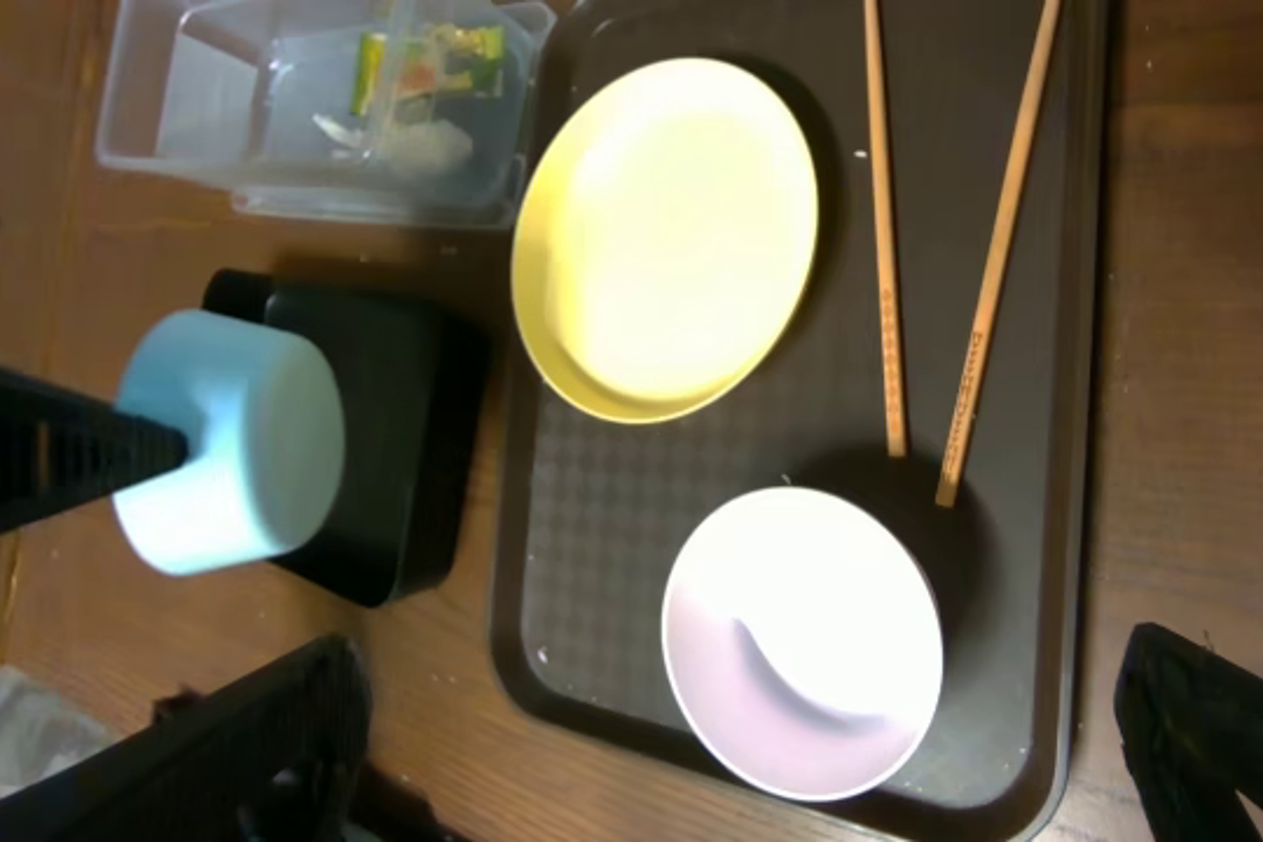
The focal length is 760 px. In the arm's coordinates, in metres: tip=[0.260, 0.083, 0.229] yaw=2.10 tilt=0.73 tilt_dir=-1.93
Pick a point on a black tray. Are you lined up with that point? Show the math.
Black tray: pixel (611, 489)
Going straight down, the gripper lands at: (1025, 567)
Offset right in the image ≈ -0.206 m
Offset up in the image ≈ 0.032 m
Image right, in the arm's axes = (cos(yaw), sin(yaw)) = (cos(2.10), sin(2.10)) = (-0.505, 0.863)
Image up, in the arm's axes = (-sin(yaw), cos(yaw)) = (-0.863, -0.505)
Move = offset right · image right + offset up · image up = -0.206 · (-0.505, 0.863) + 0.032 · (-0.863, -0.505) = (0.076, -0.194) m
New position = tip + move = (0.260, 0.083) + (0.076, -0.194) = (0.336, -0.111) m
Length of the move = √(0.076² + (-0.194)²) = 0.208 m
Lined up (within 0.02 m)? 0.208 ≥ 0.02, so no
